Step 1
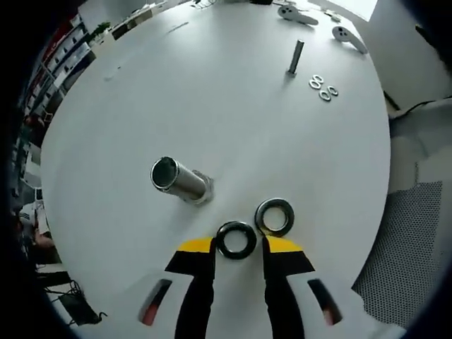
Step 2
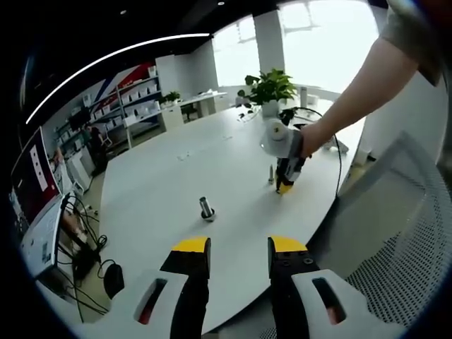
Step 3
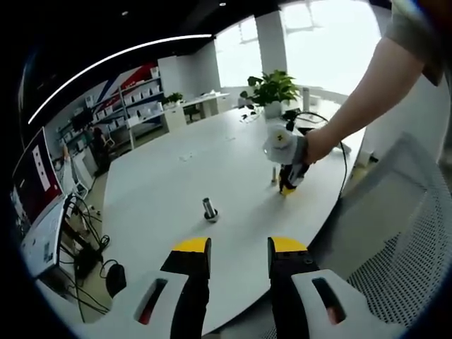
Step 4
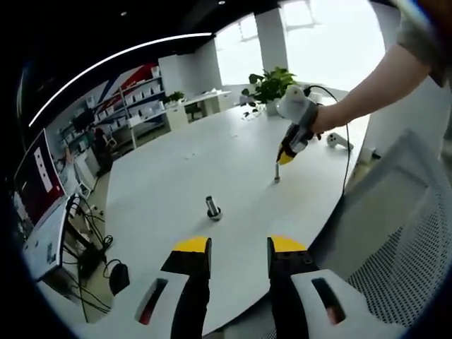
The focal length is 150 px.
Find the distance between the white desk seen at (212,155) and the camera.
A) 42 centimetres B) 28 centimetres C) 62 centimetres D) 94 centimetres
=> C) 62 centimetres
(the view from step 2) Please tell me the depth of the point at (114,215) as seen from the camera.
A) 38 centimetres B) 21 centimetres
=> A) 38 centimetres
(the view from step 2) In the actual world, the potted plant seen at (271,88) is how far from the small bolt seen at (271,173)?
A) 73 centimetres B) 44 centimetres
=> A) 73 centimetres
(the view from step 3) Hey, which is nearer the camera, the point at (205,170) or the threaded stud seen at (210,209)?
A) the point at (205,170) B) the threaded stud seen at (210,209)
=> B) the threaded stud seen at (210,209)
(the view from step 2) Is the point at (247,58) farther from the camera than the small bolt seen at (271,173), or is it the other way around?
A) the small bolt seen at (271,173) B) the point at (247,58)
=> B) the point at (247,58)
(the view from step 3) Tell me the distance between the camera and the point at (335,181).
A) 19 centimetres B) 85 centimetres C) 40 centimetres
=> C) 40 centimetres
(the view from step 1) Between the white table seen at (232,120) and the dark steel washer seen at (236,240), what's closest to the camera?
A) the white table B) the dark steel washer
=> B) the dark steel washer
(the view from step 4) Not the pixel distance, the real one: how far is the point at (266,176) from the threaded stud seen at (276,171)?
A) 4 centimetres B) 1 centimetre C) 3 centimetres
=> A) 4 centimetres
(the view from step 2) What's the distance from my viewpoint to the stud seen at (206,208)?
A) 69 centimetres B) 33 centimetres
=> B) 33 centimetres
